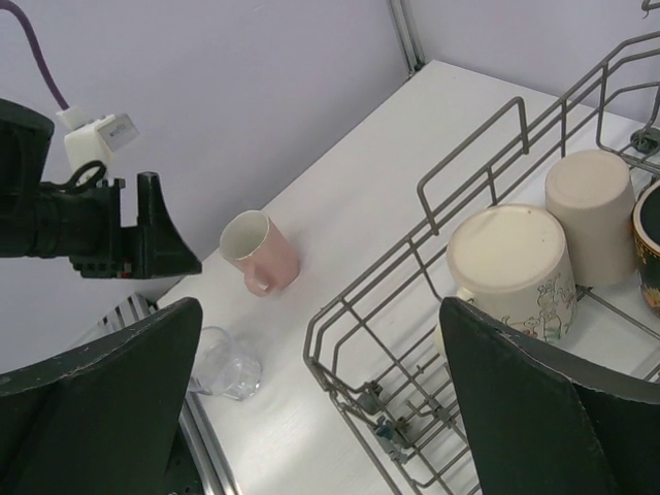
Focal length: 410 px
Distance between the spot at pixel 583,117 and the spot at pixel 38,434 please
In mm, please. -> 685
what is distance of the spot at pixel 615,262 to the camera
In mm, please. -> 371
Which one is deeper in the image, the spot at pixel 38,434 or the spot at pixel 472,405? -> spot at pixel 472,405
In this image, which is closer: the spot at pixel 563,479 or the spot at pixel 530,23? -> spot at pixel 563,479
From the camera, how far is the spot at pixel 583,117 (mm)? -> 569
From this vantage point, how far off is the spot at pixel 107,73 (mm)? -> 575
Find the distance between the spot at pixel 530,23 and the spot at pixel 615,262. In mm, please. -> 379
